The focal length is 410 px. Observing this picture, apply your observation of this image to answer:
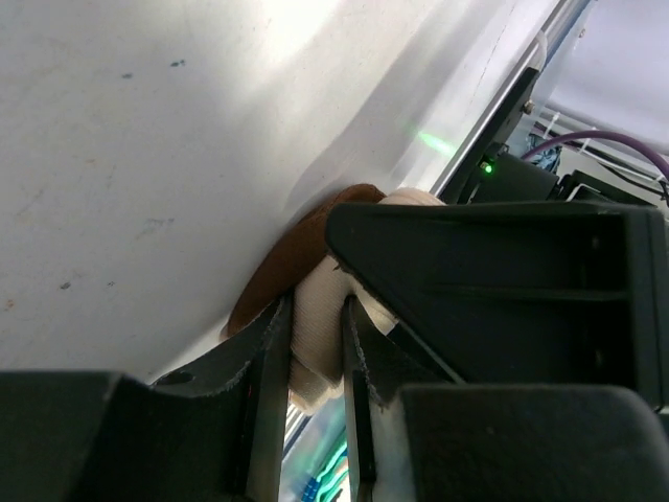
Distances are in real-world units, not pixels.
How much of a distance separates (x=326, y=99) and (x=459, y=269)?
0.062 meters

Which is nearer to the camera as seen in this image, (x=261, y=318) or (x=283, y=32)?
(x=283, y=32)

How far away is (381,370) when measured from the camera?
3.11 inches

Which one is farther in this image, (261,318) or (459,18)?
(459,18)

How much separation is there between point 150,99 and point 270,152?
4.1cm

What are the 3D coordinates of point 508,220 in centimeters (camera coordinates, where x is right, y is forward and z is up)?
(4.8, 11.1, 0.9)

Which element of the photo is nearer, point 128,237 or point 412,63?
point 128,237

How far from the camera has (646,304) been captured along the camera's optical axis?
0.312 ft

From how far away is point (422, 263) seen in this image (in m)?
0.115

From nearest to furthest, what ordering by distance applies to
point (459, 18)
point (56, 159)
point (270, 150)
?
point (56, 159), point (270, 150), point (459, 18)

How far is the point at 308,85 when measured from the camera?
0.108 metres

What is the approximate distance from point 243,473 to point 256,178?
0.232ft

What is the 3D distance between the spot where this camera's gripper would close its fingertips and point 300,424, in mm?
228

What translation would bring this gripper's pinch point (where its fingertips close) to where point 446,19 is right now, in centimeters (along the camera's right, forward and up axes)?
(5.0, 0.9, 10.9)

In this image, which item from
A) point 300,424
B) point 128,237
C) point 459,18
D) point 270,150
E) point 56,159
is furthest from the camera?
point 300,424

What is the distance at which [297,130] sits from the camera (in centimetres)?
11.5

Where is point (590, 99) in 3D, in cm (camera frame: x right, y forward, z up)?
(36.3, 57.0, 21.7)

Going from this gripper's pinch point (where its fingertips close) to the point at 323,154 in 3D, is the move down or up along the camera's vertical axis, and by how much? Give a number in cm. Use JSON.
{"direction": "up", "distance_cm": 5.0}

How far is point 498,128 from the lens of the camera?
12.72 inches

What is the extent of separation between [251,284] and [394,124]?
9.0cm

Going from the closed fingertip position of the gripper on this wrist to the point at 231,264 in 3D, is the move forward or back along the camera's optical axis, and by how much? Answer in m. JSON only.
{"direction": "back", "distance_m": 0.026}

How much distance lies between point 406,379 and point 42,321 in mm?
70

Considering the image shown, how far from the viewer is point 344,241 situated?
0.389 feet

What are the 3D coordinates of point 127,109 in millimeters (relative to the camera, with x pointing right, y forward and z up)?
(-35, 69, 25)

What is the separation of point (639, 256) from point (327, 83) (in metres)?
0.091

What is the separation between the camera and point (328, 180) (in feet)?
0.485

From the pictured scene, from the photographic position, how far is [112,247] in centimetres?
8.2
